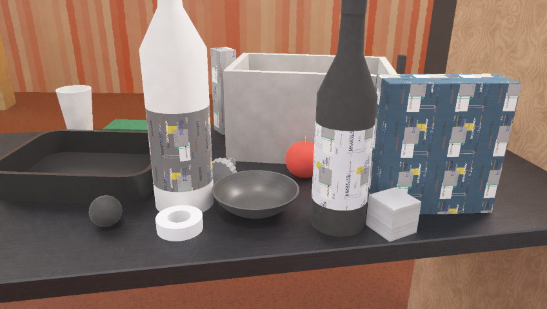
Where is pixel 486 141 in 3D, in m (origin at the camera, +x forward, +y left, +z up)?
(0.598, -0.295, 0.017)

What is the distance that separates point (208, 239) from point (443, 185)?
0.340 meters

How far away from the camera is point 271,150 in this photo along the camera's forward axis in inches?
31.45

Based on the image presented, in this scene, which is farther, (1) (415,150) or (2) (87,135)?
(2) (87,135)

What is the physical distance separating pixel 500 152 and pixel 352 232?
0.239 m

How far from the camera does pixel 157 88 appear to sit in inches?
21.89

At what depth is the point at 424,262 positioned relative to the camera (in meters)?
1.251

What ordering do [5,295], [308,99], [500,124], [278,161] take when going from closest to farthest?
1. [5,295]
2. [500,124]
3. [308,99]
4. [278,161]

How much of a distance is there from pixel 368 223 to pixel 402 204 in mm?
60

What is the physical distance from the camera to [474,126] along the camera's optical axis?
0.588 m

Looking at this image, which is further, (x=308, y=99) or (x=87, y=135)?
(x=87, y=135)

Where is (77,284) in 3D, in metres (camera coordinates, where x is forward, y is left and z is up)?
(0.506, 0.229, -0.152)

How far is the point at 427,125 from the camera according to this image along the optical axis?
583mm

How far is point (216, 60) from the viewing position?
89.9cm

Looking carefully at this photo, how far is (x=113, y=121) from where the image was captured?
92.7cm

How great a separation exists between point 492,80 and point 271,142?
0.374m

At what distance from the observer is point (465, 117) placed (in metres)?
0.582
